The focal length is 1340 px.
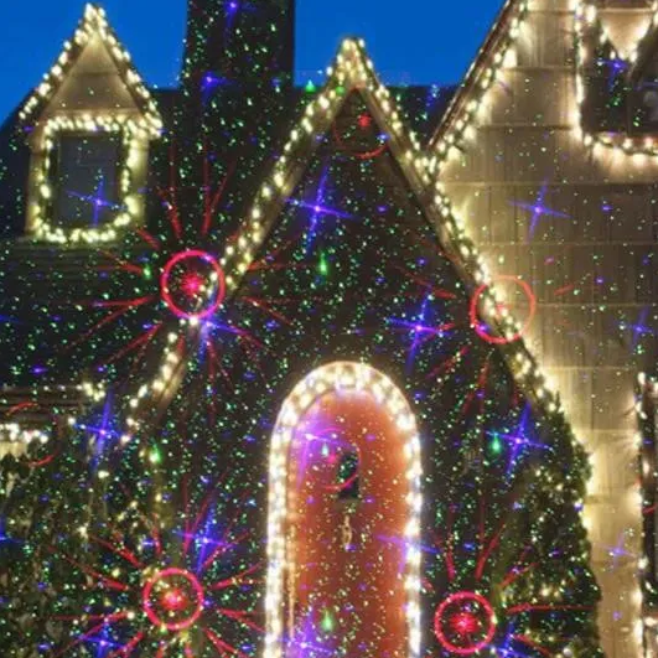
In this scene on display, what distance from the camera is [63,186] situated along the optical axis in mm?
14259

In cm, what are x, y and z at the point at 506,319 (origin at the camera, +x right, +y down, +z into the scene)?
(135, -8, 1019)

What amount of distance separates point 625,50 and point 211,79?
485 centimetres

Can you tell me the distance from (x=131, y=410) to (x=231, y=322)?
1039 mm

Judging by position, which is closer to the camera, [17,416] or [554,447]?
[554,447]

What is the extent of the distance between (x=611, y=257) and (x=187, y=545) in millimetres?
4360

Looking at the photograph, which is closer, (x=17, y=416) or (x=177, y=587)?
(x=177, y=587)

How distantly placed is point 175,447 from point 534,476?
2.80 meters

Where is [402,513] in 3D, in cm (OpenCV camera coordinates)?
(61, 153, 1116)

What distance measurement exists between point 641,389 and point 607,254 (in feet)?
4.00

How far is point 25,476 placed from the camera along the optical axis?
11623mm

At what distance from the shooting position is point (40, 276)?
45.3 feet

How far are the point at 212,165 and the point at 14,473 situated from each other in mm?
4152

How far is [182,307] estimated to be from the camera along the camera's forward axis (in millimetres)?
12339

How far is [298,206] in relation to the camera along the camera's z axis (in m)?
10.6

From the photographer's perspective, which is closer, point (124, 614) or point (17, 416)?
point (124, 614)

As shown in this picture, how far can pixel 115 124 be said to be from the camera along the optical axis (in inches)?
558

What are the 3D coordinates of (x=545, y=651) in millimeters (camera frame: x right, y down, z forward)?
(1548, 2297, 9584)

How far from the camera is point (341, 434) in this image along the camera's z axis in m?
11.2

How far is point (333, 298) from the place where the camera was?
10546mm

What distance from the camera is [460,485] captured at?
10.3 meters
